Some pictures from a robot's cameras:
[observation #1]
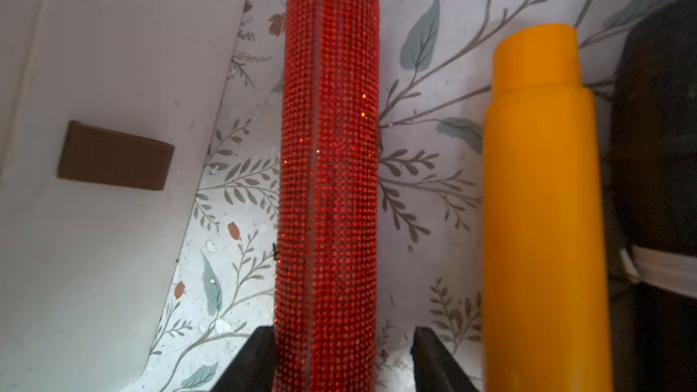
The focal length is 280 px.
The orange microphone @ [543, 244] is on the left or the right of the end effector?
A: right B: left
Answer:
A
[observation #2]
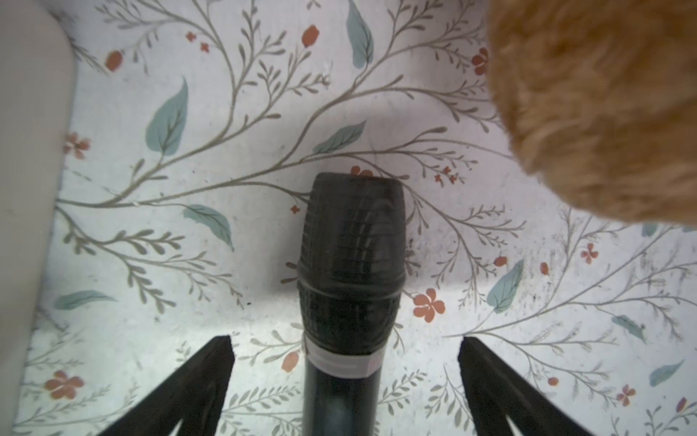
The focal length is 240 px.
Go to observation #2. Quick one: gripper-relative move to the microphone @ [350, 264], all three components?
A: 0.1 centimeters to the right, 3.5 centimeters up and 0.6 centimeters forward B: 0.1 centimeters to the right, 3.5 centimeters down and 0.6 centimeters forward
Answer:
A
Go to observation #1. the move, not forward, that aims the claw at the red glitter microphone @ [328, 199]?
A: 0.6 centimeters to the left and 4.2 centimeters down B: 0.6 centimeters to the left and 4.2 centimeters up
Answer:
B
